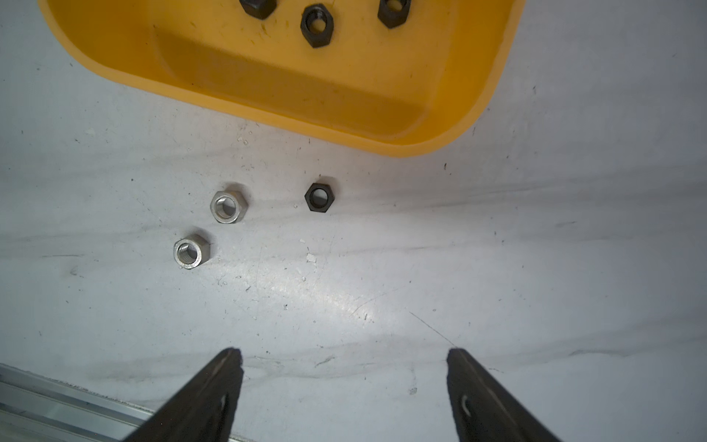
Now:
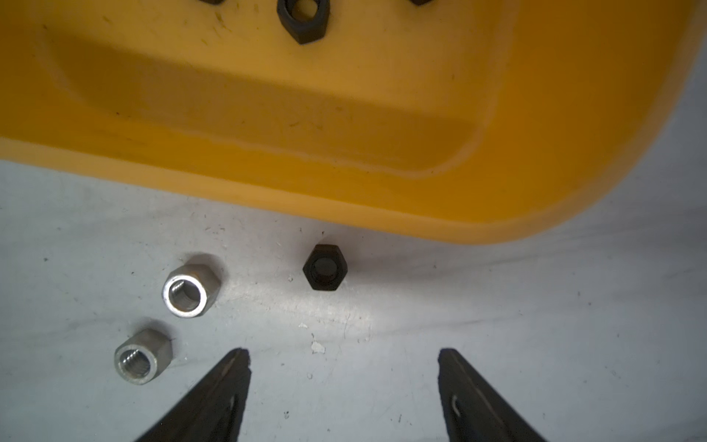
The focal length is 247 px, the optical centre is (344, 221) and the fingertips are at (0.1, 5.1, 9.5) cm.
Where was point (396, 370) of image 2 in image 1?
[365, 279]
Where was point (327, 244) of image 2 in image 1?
[322, 183]
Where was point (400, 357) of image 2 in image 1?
[368, 270]
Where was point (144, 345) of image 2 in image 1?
[194, 241]
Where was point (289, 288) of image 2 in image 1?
[294, 212]
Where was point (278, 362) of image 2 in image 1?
[282, 266]
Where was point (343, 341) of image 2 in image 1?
[329, 255]
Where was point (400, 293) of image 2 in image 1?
[370, 222]
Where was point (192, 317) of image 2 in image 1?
[228, 224]
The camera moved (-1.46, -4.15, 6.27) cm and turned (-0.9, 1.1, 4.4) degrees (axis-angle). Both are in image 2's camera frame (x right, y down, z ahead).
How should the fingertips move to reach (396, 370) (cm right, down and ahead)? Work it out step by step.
Match in image 1: (365, 279)
Lens distortion: small
With the camera's turn undone = (365, 279) rotated by (0.9, -1.1, -4.4) degrees = (364, 273)
Parallax in y = 273 - 370 = -97 px
Pixels from centre = 273 - 221 = 52 px
Depth = (focal length · move down - pixels from centre · move ahead) / parallax = (247 · (-4.15) - 52 · 6.27) / (-97) = (-1025.05 - 326.04) / (-97) = -1351.09 / (-97) = 13.9 cm
Right of the camera ≈ 3.0 cm
Down from the camera ≈ 7.8 cm
Offset = (right, down, depth) - fingertips = (3.0, 7.8, 13.9) - (0.1, 5.1, 9.5) = (2.9, 2.7, 4.4) cm
If I closed now, would that point be between the fingertips? no
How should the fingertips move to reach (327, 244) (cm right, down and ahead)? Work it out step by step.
Match in image 1: (322, 183)
Lens distortion: small, but non-square pixels can throw off triangulation
Depth by eye ≈ 13.5 cm
Right of the camera = (x - centre x) · depth / focal length = (327 - 344) · 13.5 / 247 = -0.9 cm
Down from the camera = (y - centre y) · depth / focal length = (244 - 221) · 13.5 / 247 = 1.3 cm
Offset = (right, down, depth) - fingertips = (-0.9, 1.3, 13.5) - (0.1, 5.1, 9.5) = (-1.0, -3.8, 4.0) cm
If I closed now, would that point be between the fingertips? no
